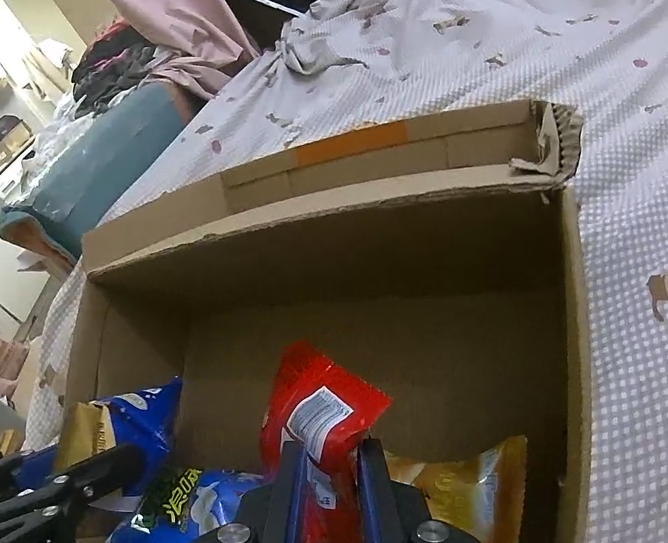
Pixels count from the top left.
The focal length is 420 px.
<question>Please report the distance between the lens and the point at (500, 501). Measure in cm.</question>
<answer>Roughly 14.2 cm.</answer>
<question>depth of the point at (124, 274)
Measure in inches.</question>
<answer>Roughly 9.4 in.</answer>
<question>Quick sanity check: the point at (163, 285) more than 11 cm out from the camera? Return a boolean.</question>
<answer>True</answer>
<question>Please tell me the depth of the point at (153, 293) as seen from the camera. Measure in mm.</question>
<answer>Roughly 270 mm.</answer>
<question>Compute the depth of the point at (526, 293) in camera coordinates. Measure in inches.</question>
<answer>Roughly 8.3 in.</answer>
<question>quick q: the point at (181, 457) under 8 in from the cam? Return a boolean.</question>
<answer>False</answer>
